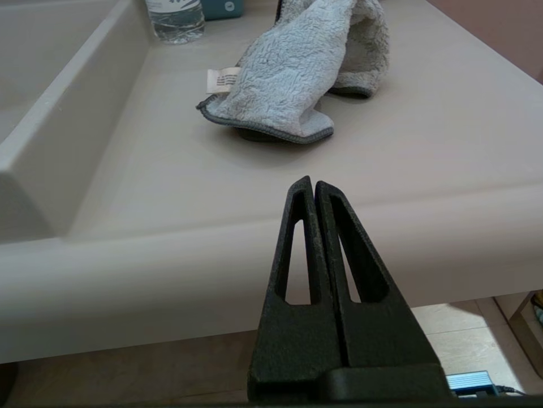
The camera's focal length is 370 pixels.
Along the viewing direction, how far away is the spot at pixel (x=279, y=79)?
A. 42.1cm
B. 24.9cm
B.
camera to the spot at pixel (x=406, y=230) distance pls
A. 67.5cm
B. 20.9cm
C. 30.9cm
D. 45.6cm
B.
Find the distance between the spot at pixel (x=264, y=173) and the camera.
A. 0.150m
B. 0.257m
B.
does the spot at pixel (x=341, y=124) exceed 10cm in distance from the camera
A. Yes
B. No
A.
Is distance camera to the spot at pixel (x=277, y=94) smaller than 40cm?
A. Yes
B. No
A.
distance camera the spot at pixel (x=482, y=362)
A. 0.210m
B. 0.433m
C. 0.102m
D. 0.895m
D.
